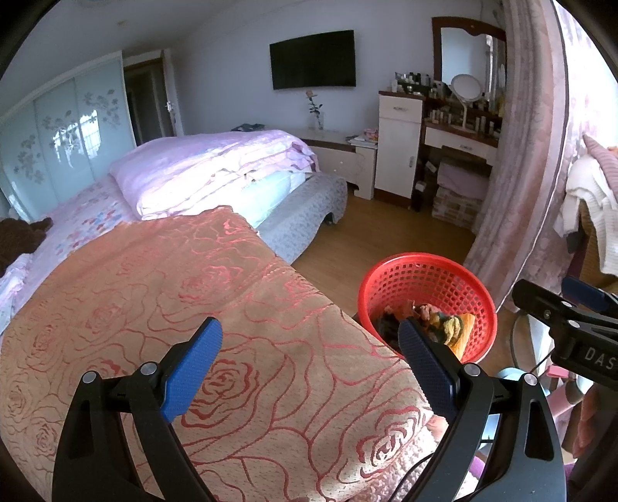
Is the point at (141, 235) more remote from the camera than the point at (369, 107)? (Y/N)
N
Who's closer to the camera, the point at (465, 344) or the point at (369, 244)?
the point at (465, 344)
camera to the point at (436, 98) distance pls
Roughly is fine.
about 116 cm
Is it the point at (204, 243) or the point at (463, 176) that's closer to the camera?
the point at (204, 243)
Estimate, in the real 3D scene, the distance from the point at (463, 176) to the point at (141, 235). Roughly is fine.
about 165 cm
